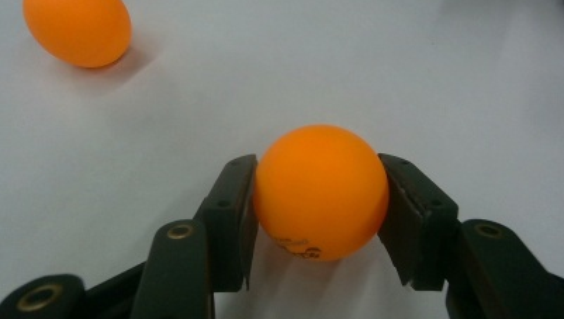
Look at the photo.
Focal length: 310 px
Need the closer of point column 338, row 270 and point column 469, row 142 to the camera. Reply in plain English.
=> The closer one is point column 338, row 270.
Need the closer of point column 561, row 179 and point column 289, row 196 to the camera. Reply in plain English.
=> The closer one is point column 289, row 196.
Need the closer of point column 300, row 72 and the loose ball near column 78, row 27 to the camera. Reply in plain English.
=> The closer one is the loose ball near column 78, row 27.
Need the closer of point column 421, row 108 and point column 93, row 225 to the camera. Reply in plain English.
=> The closer one is point column 93, row 225.
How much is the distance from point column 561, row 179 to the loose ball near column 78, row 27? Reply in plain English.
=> roughly 22.6 cm
